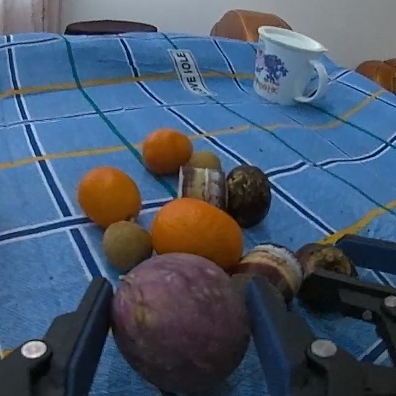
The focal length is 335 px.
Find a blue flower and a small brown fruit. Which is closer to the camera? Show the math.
Blue flower: pixel (284, 73), depth ≈ 41.7 cm
Small brown fruit: pixel (127, 245), depth ≈ 16.4 cm
Depths: 16.4 < 41.7
Closer to the camera: small brown fruit
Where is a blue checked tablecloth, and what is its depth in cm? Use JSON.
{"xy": [297, 166], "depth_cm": 28.3}
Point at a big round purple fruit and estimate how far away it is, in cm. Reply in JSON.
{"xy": [181, 321], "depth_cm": 9.2}
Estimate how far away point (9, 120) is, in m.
0.299
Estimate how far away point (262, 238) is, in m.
0.209
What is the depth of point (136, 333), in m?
0.093
